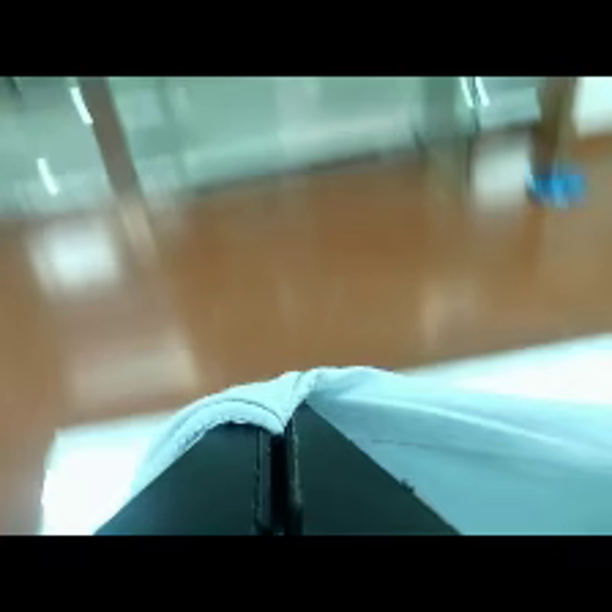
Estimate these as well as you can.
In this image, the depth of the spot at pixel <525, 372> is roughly 88.8cm.
